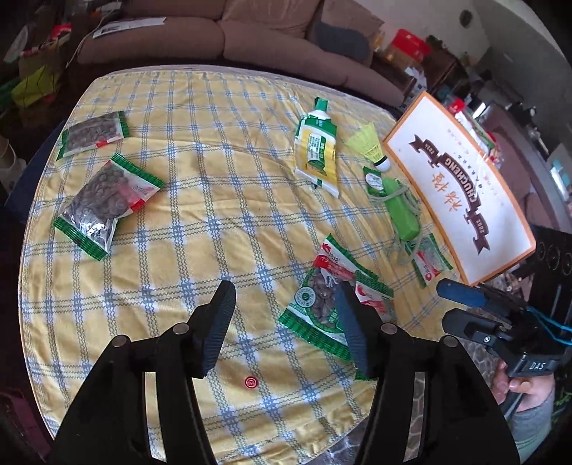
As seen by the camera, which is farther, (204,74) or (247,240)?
(204,74)

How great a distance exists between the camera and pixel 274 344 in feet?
0.461

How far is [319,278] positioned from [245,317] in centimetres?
6.5

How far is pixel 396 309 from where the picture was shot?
19.4 centimetres

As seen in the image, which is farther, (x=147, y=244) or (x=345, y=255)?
(x=345, y=255)

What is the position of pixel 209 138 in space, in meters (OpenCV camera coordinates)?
(-0.080, -0.100, 0.215)

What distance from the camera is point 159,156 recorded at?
0.592ft

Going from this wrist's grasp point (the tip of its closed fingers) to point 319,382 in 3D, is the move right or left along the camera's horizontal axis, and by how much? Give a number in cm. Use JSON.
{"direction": "right", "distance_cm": 2.6}

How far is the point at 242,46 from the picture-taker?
63.6 cm

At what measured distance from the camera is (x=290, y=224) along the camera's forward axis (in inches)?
7.84

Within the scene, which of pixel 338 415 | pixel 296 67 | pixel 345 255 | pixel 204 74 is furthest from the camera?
pixel 296 67

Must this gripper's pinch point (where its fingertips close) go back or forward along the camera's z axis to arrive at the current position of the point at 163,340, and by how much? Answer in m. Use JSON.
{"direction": "back", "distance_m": 0.065}

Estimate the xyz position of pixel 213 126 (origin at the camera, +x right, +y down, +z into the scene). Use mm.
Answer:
(-83, -123, 229)

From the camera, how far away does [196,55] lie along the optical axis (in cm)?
58.6

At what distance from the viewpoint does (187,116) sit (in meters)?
0.223

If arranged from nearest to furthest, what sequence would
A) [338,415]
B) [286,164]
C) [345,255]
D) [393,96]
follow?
[338,415] < [345,255] < [286,164] < [393,96]

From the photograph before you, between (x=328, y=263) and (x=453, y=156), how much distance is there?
0.996 feet

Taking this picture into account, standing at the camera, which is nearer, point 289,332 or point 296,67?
point 289,332

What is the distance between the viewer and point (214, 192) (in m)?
0.183

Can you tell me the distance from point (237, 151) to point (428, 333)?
295mm

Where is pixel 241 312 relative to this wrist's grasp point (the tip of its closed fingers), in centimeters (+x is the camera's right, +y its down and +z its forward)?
(-2.9, 2.2, 1.4)

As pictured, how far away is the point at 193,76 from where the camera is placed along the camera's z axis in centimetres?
28.2

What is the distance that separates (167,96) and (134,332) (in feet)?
0.944

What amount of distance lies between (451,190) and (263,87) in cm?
36.3

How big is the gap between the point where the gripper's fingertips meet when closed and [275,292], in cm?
3.4

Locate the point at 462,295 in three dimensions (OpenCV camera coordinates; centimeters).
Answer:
(16.2, 5.9, 14.5)

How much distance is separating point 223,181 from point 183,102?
0.498 feet
